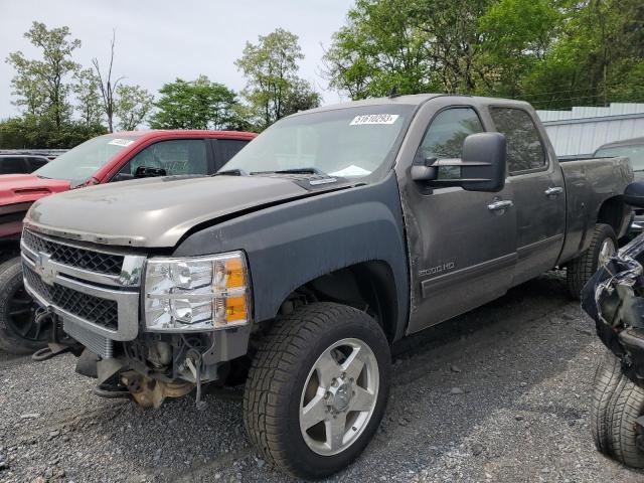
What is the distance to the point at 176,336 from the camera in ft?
6.41

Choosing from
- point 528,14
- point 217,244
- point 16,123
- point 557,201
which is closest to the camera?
point 217,244

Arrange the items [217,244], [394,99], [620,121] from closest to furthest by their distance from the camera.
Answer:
1. [217,244]
2. [394,99]
3. [620,121]

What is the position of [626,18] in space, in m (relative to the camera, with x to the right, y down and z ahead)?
(18.08, -13.24, 28.33)

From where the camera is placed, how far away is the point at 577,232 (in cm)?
428

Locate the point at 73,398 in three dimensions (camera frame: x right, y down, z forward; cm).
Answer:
(-164, 104, 315)

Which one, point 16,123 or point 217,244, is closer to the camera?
point 217,244

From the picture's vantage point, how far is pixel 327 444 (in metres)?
2.27

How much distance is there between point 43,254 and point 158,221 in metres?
0.86

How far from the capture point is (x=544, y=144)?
4.08 metres

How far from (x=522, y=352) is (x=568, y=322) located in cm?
92

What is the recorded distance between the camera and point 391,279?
258 cm

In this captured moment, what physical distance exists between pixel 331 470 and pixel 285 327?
0.72m

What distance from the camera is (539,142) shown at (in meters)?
4.05

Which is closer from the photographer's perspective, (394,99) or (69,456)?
(69,456)

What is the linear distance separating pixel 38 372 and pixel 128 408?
1061mm

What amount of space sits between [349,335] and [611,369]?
132 centimetres

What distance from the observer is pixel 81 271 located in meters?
2.10

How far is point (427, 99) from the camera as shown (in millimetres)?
3148

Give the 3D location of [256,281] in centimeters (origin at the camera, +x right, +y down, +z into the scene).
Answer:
(-27, 16, 194)

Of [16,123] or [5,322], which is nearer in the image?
[5,322]

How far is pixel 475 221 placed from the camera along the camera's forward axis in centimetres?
305

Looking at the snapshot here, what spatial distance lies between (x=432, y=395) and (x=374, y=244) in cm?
124
